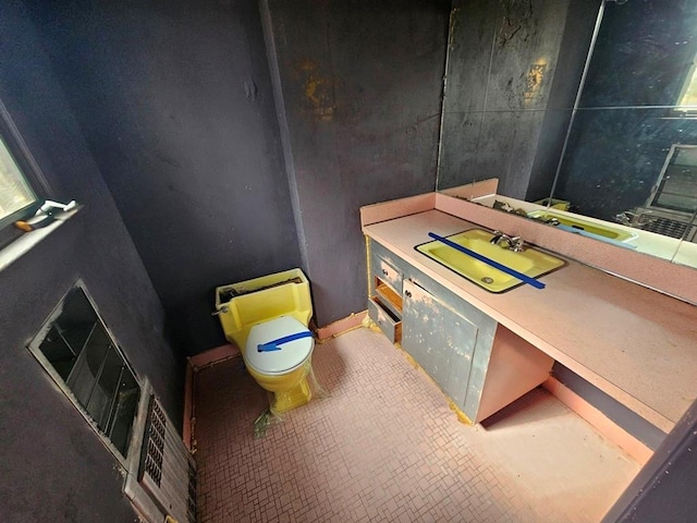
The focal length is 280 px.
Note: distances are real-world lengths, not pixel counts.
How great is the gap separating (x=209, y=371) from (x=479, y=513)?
1.63 metres

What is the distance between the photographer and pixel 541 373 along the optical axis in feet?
4.72

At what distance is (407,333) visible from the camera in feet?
5.31

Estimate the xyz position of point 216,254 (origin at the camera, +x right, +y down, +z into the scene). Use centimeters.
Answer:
(-77, -4, 163)

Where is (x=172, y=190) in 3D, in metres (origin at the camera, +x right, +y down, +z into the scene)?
(-0.88, -0.36, 1.41)

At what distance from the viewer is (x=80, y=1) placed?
1.03 meters

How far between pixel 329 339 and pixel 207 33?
71.6 inches

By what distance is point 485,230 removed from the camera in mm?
1565

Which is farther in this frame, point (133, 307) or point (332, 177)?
point (332, 177)

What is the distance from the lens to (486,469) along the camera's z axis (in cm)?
126

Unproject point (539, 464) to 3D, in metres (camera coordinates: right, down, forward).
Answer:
(0.86, 0.92, 1.27)

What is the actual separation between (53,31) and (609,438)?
9.45ft

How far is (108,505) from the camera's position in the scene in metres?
0.67

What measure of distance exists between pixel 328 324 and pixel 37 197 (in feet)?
5.06

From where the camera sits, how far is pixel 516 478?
122 centimetres

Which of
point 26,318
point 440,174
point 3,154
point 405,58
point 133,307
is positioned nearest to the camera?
point 26,318

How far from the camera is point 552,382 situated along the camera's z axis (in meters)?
1.54

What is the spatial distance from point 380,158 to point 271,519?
70.8 inches

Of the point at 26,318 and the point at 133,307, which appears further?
the point at 133,307

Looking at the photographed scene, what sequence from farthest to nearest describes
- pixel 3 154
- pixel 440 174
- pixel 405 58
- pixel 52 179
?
pixel 440 174 → pixel 405 58 → pixel 52 179 → pixel 3 154

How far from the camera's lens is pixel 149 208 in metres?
1.39

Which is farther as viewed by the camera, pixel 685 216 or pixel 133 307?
pixel 133 307

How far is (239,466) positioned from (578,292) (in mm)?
1629
